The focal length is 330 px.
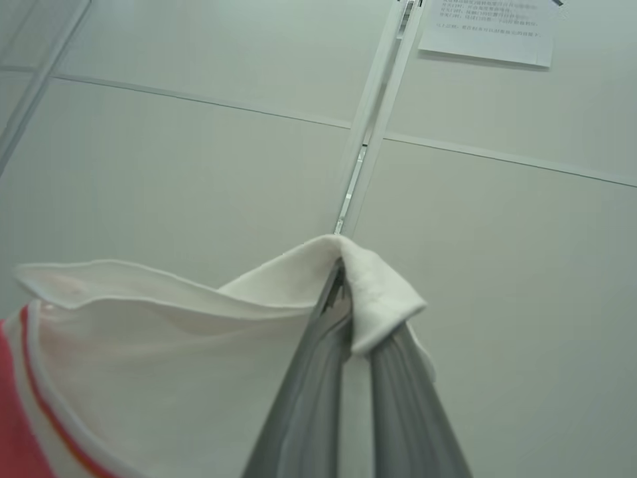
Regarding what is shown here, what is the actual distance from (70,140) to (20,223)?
0.780ft

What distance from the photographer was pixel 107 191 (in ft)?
2.63

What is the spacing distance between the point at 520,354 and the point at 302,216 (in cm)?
46.6

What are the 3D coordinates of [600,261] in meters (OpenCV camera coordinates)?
(0.484, 0.039, 0.517)

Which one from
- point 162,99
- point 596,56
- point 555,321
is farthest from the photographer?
point 162,99

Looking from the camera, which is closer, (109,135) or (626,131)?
(626,131)

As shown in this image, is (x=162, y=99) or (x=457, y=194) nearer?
(x=457, y=194)

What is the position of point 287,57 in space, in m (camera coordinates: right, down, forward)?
(-0.075, -0.447, 0.807)

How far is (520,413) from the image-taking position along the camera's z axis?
0.49 m

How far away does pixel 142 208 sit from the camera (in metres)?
0.77

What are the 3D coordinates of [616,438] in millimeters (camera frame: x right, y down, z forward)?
(452, 305, 444)

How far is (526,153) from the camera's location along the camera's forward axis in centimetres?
60.2

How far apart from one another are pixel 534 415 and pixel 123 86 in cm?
117.1

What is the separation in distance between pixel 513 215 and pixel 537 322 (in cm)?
19.4

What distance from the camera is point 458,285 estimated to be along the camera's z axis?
56.5 cm

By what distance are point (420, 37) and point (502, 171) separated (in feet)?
1.25

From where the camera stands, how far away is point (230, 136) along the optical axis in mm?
773

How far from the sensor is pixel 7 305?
76.5 cm

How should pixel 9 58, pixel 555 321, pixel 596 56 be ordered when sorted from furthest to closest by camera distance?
pixel 9 58
pixel 596 56
pixel 555 321

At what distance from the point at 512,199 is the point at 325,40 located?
58.1 cm

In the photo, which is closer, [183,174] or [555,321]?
[555,321]

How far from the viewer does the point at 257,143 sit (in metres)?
0.75

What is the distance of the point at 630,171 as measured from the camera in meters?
0.54
